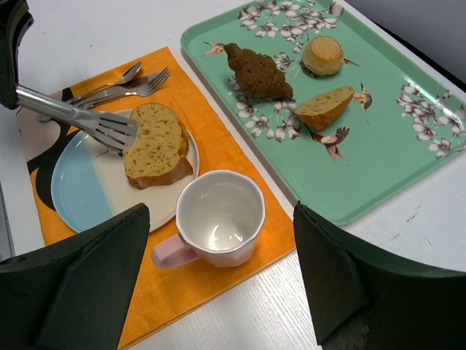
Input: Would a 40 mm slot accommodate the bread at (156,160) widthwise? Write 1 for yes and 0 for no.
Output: 0
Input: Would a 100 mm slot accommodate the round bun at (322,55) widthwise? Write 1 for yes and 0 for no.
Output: 1
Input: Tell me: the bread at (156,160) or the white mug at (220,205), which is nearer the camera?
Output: The white mug is nearer.
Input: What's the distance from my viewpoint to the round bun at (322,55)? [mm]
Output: 453 mm or so.
